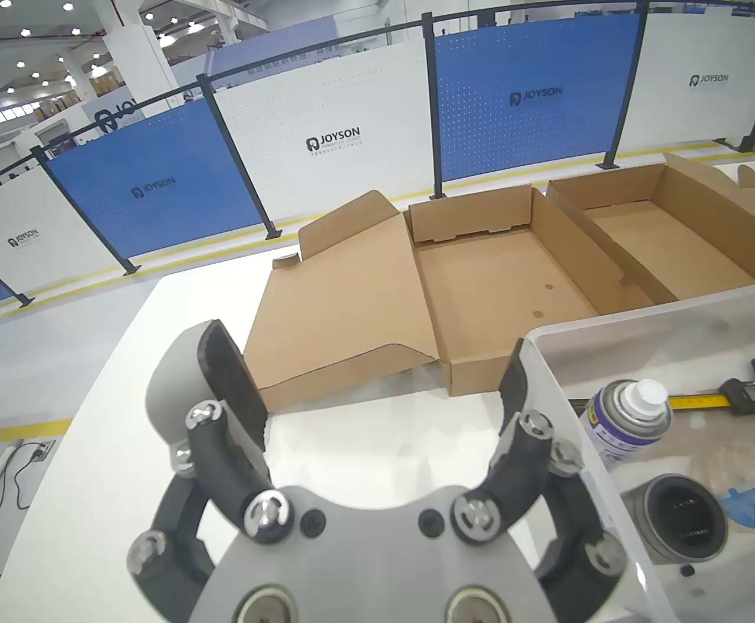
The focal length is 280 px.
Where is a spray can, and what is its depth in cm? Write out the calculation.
Position in the image: (624, 422)
Edges: (611, 382), (644, 446)
Size in pixels = √((644 - 611)² + (446 - 382)²) = 72 px
Real size ≈ 4.4 cm
Depth = focal length × real size / size in pixels = 280 × 4.4 / 72 = 17.1 cm
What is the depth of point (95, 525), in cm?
28.0
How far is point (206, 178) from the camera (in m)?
2.196
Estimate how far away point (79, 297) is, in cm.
256.3
